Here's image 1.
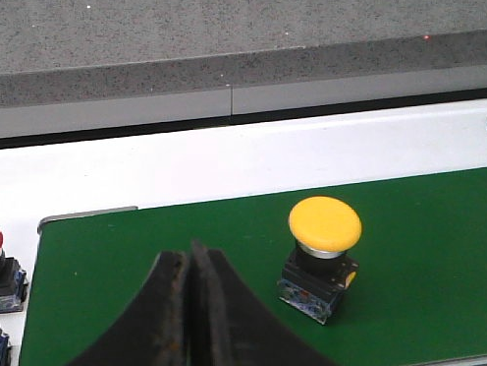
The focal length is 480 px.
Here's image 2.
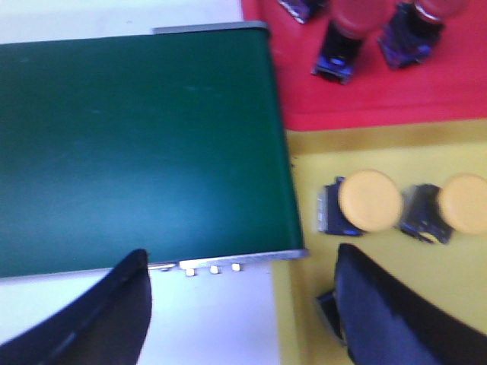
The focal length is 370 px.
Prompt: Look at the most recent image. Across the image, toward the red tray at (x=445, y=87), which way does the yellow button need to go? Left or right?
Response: right

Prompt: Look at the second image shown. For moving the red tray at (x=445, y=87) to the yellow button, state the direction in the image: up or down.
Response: down

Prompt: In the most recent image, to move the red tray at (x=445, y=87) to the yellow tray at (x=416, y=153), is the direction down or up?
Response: down

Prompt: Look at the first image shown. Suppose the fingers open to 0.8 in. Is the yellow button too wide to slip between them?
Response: yes

